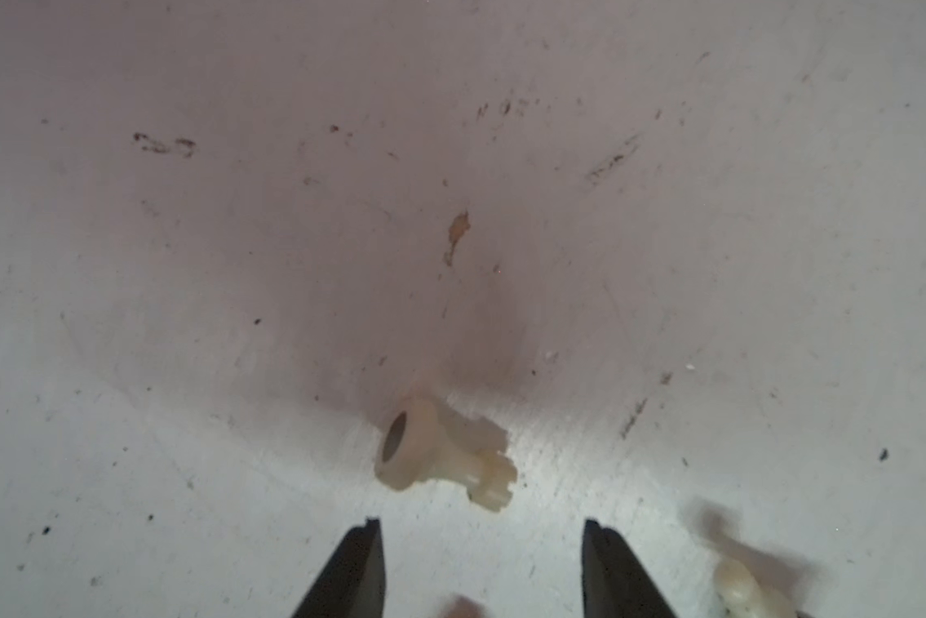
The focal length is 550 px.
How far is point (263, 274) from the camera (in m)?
0.112
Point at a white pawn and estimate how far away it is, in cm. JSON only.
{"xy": [751, 615], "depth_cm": 12.4}
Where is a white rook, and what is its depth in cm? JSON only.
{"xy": [440, 454], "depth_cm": 11.3}
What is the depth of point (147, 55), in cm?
10.3
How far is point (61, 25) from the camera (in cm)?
10.1
